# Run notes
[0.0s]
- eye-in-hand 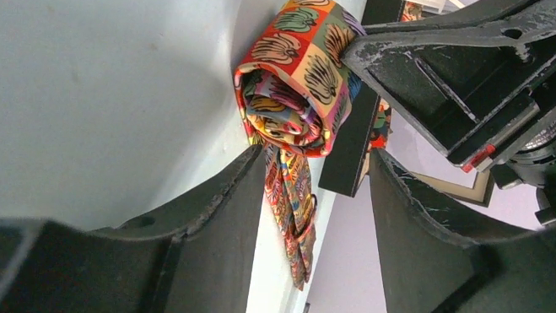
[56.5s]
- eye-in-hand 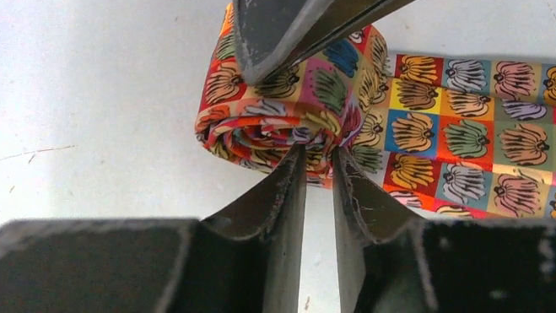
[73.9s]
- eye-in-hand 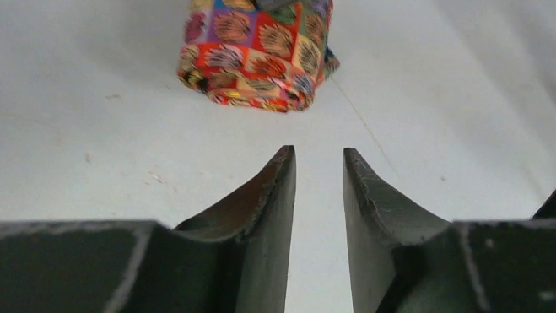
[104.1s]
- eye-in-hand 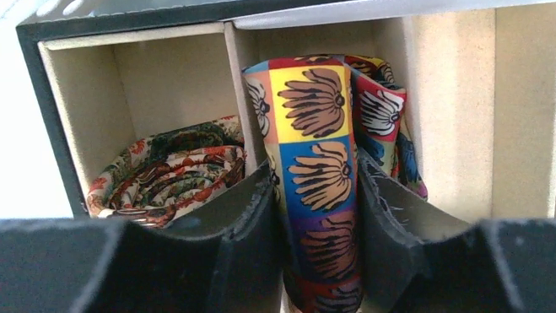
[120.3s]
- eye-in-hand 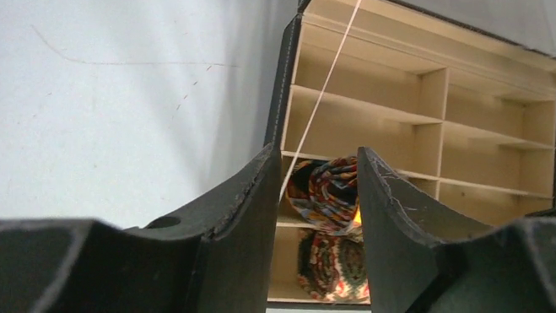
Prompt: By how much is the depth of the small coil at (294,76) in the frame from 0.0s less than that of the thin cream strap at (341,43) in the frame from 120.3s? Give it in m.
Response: 0.227 meters

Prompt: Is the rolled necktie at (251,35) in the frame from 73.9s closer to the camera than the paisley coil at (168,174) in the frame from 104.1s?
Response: nope

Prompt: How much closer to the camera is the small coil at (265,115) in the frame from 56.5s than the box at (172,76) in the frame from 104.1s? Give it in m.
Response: 0.044 meters

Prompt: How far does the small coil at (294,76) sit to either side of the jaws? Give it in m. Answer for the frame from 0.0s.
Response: left by 0.007 meters

